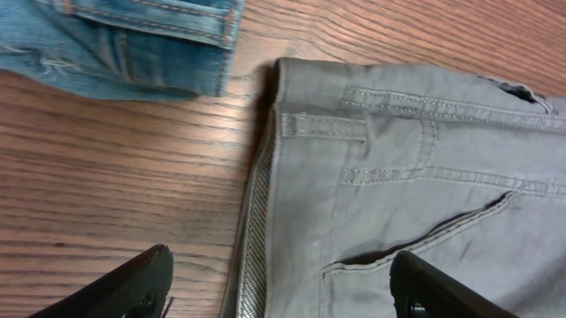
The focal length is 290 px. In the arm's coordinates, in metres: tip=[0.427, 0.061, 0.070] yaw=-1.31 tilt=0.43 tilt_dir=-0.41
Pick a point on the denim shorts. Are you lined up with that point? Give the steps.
Denim shorts: pixel (107, 49)
Where the gripper would land: (250, 208)
Error right in the picture ≈ -0.056 m
Error up in the picture ≈ 0.071 m
Picture right, in the arm's axes = (cos(yaw), sin(yaw)) = (cos(-1.31), sin(-1.31)) = (0.258, -0.966)
Picture up, in the arm's axes = (-sin(yaw), cos(yaw)) = (0.966, 0.258)
Move = error right × picture right + error up × picture up = -0.056 × (0.258, -0.966) + 0.071 × (0.966, 0.258) = (0.054, 0.072) m
New position = tip + move = (0.427, 0.061) + (0.054, 0.072) = (0.481, 0.133) m
Distance to move = √(0.054² + 0.072²) = 0.090 m
Lined up (within 0.02 m)? 0.090 ≥ 0.02, so no
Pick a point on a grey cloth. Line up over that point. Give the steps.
Grey cloth: pixel (413, 164)
Where the gripper would land: (250, 208)
Error right in the picture ≈ 0.093 m
Error up in the picture ≈ 0.023 m
Picture right, in the arm's axes = (cos(yaw), sin(yaw)) = (cos(-1.31), sin(-1.31)) = (0.258, -0.966)
Picture up, in the arm's axes = (-sin(yaw), cos(yaw)) = (0.966, 0.258)
Move = error right × picture right + error up × picture up = 0.093 × (0.258, -0.966) + 0.023 × (0.966, 0.258) = (0.046, -0.084) m
New position = tip + move = (0.427, 0.061) + (0.046, -0.084) = (0.473, -0.023) m
Distance to move = √(0.046² + (-0.084)²) = 0.096 m
Lined up to begin with (within 0.02 m)? 0.096 ≥ 0.02, so no
